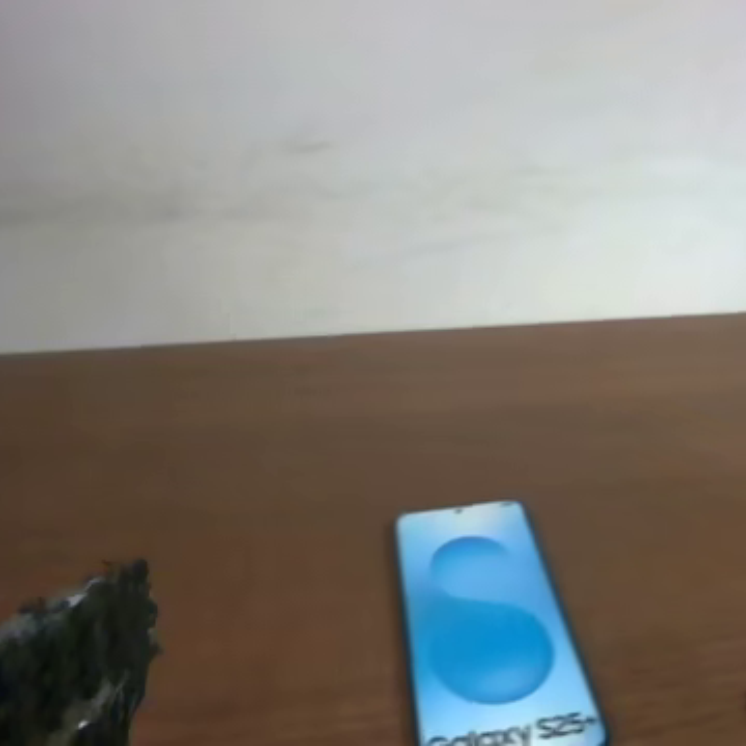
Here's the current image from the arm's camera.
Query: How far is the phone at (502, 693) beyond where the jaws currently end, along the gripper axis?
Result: The approach depth from the fingertips to the phone at (502, 693) is about 12.8 cm.
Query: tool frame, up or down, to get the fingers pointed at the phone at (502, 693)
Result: In the gripper frame, the vertical direction toward the phone at (502, 693) is down.
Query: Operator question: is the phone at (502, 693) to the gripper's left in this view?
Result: No.
